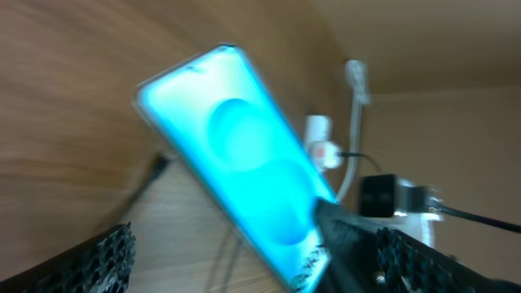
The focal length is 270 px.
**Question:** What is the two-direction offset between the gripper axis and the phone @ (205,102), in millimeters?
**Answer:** 28 mm to the left, then 33 mm up.

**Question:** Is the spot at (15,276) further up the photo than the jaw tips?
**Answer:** No.

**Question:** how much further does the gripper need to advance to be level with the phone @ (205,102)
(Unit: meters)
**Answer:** 0.061 m.

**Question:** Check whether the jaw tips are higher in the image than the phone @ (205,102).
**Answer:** No.

